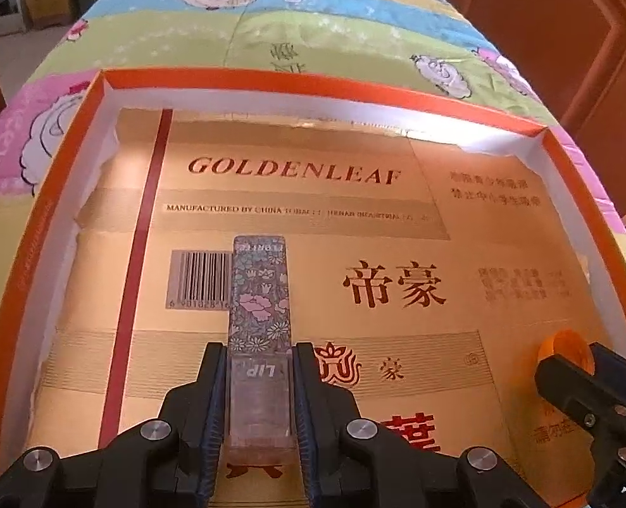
<question>camera to point x=126, y=144 distance pls
Reply in plain English.</question>
<answer>Somewhere near 7 inches.</answer>
<question>Straight-line distance, point x=154, y=223 to point x=126, y=144? Reply in plain English.</question>
<answer>They're about 2 inches apart.</answer>
<question>Estimate depth: point x=154, y=223. Reply in plain English.</question>
<answer>Around 6 inches.</answer>
<question>Checking: how far is point x=173, y=10 from my camera right now? Reply in plain English.</question>
<answer>I'd estimate 12 inches.</answer>
<question>How much distance separates the camera from point x=452, y=396? Reply in plain English.</question>
<answer>I'd estimate 6 inches.</answer>
<question>From the camera, how far is point x=30, y=156? Reply in plain English.</question>
<answer>7 inches or so.</answer>
<question>Point x=452, y=396 is how far from point x=30, y=156? Reply in plain English.</question>
<answer>Somewhere around 10 inches.</answer>
